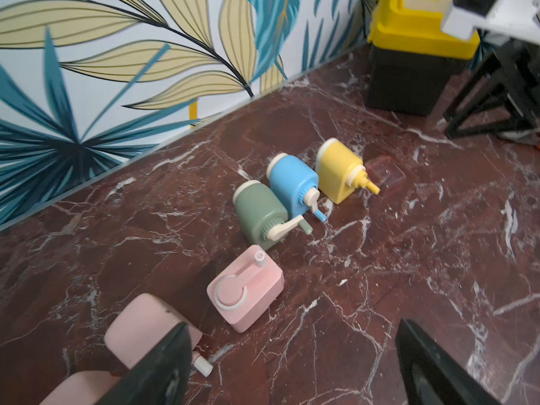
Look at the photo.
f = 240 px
With respect to the gripper tips, the lateral displacement of the end pink sharpener at (x=247, y=286) is five centimetres to the left.
Relative to the jaws, the side-to-side position of the yellow sharpener at (x=342, y=172) is seven centimetres to the right.
Relative to the camera, the end pink sharpener at (x=247, y=286) sits at a depth of twenty-seven centimetres.
The approach depth from the fingertips to the yellow sharpener at (x=342, y=172) is about twenty-seven centimetres.
